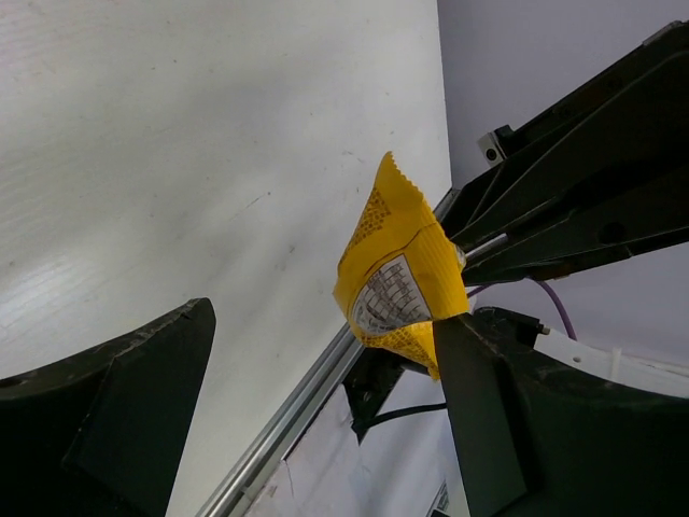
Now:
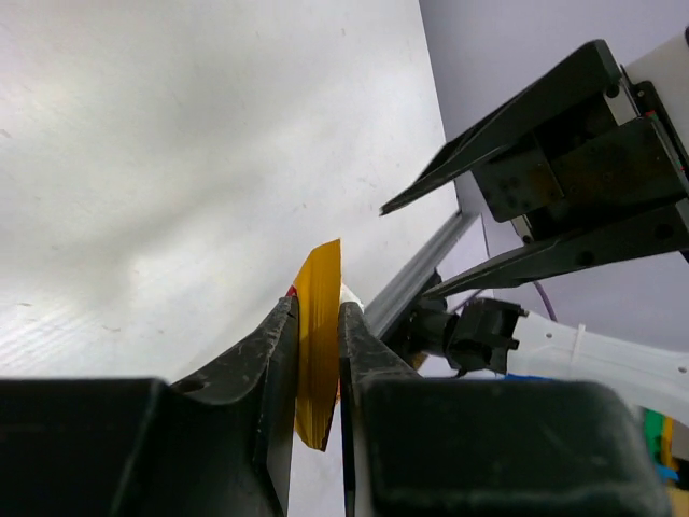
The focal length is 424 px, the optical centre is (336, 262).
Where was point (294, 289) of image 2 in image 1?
moved
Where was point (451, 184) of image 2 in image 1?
[447, 159]
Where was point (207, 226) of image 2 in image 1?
[105, 236]
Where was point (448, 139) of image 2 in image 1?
[444, 101]
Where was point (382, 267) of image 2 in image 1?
hidden
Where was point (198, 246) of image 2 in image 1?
[88, 270]
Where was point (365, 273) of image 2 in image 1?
hidden
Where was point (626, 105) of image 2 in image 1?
out of view
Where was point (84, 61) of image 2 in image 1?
out of view
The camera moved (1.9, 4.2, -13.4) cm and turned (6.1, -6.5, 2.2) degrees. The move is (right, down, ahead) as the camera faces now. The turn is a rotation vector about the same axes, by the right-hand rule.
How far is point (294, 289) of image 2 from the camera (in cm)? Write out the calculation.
In image 1: it moved, so can't triangulate
Depth ≈ 13.9 cm
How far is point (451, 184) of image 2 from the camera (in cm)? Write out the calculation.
In image 1: (447, 159)
Lens distortion: small
Without the rotation = (447, 159) rotated by (-6.1, 6.5, -2.2) degrees = (494, 198)
Shift in x = 494 − 451 = 43 px
Pixels from centre = 494 − 336 = 158 px
Depth = (focal length × move right − pixels from centre × move ahead) / shift = (424 × 1.9 − 158 × (-13.4)) / 43 = (805.6 − (-2117.2)) / 43 = 2922.8 / 43 = 68.0 cm
